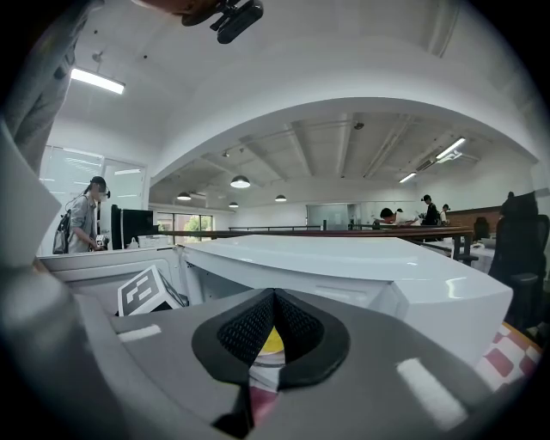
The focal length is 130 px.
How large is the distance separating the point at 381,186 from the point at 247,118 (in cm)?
546.8

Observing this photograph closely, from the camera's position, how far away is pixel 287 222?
5085mm

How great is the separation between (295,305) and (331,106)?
61.05 inches

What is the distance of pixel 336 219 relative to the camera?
5.033 metres

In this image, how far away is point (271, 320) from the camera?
0.093 metres

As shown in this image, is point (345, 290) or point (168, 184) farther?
point (168, 184)

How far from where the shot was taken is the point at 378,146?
305.5 centimetres

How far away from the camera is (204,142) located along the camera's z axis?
1.447 m

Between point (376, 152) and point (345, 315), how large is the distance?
517.6 centimetres

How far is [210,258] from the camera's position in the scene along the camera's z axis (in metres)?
0.176

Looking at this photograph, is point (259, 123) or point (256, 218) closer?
point (259, 123)

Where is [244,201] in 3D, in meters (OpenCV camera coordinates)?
(-1.349, -0.884, 5.447)

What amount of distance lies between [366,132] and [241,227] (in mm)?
5451

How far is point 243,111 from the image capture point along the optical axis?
1.228 meters

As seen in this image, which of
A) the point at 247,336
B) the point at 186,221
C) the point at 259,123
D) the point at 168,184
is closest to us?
the point at 247,336

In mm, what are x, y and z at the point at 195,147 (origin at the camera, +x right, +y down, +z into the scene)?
(-1136, -1058, 1518)

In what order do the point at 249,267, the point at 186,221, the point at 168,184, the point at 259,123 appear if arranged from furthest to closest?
the point at 186,221 → the point at 168,184 → the point at 259,123 → the point at 249,267

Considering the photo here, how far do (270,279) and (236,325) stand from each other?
0.060 m

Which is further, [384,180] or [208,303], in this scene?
[384,180]

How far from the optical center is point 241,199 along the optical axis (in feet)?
17.940

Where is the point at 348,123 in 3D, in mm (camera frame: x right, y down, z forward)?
(1700, -2321, 2382)

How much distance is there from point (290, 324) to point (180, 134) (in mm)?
2917

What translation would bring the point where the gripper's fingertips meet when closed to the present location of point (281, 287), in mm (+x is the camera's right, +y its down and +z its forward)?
(12, 7, 6)

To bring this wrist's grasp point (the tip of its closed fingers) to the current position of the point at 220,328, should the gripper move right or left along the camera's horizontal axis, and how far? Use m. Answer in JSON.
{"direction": "left", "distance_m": 0.021}

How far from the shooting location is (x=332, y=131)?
2895mm

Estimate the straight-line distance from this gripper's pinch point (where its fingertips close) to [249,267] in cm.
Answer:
3.5

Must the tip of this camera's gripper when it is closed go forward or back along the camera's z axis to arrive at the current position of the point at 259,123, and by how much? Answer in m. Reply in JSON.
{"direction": "forward", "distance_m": 1.113}
